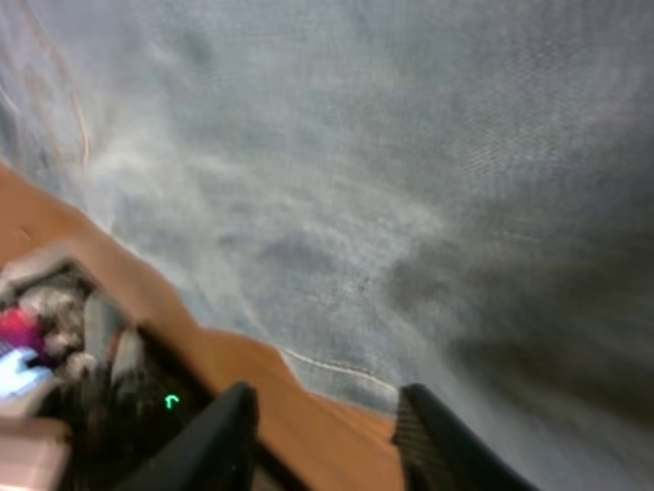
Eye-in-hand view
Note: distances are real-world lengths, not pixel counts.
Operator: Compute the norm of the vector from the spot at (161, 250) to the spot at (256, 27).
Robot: 7.4 in
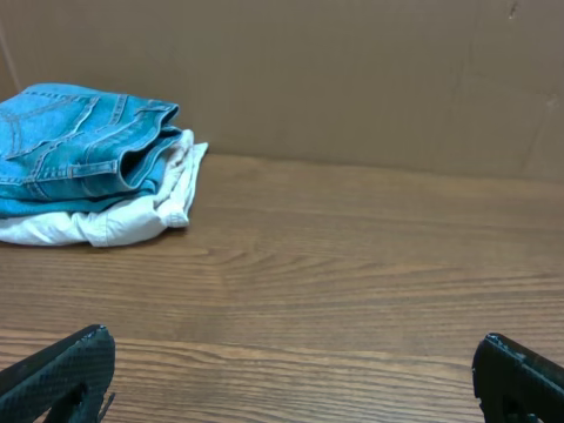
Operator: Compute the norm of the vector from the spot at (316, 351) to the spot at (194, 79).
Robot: 17.2 in
